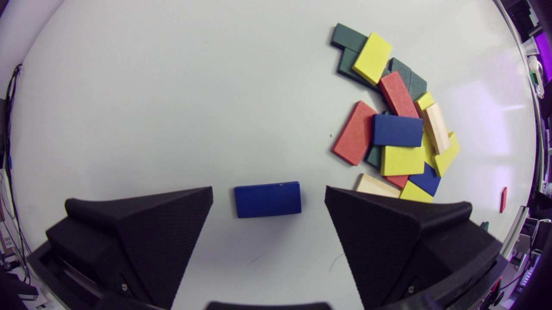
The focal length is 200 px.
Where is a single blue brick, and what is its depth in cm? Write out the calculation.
Position in the image: (267, 199)
Opposite edges: (235, 203), (300, 197)
Apparent size = sqrt((300 - 235)^2 + (203 - 197)^2) = 65 px
Physical size ≈ 4.2 cm
Depth = focal length * physical size / apparent size = 200 * 4.2 / 65 = 12.9 cm
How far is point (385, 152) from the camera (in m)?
0.117
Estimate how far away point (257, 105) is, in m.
0.129
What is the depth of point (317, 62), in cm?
13.0
